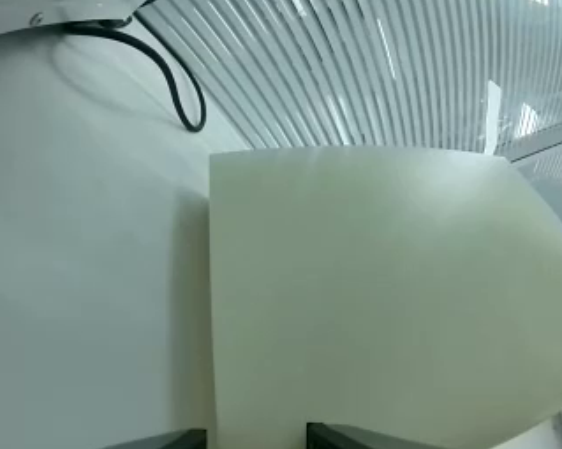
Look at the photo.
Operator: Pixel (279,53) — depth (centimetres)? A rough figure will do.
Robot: 40
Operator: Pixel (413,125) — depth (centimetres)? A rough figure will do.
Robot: 56
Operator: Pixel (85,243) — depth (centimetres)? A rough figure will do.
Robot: 11
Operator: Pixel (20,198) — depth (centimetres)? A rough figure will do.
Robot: 9
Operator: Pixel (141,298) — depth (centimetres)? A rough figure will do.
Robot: 13
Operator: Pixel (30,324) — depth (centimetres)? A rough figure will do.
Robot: 7
